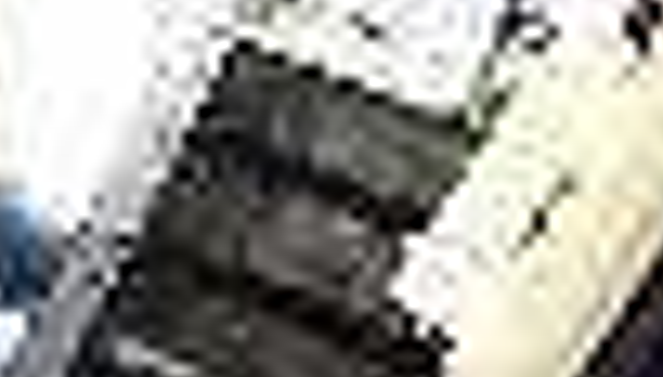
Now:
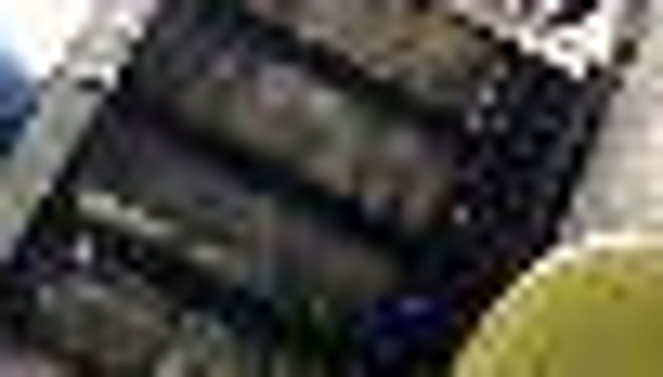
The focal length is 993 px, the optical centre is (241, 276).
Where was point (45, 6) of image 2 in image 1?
[64, 164]
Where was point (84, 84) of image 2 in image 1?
[110, 237]
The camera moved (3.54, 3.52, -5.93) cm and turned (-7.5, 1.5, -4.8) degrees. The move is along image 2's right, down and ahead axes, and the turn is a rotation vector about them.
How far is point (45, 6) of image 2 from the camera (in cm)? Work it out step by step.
Match in image 1: (64, 164)
Lens distortion: too large to triangulate
Estimated depth: about 443.4 cm
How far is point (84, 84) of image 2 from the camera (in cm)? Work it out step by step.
Match in image 1: (110, 237)
Lens distortion: small
Without the rotation = (110, 237) rotated by (7.5, -1.5, 4.8) degrees = (91, 93)
Parallax in y = 93 - 84 = 9 px, too small to triangulate
Estimated depth: about 331.7 cm
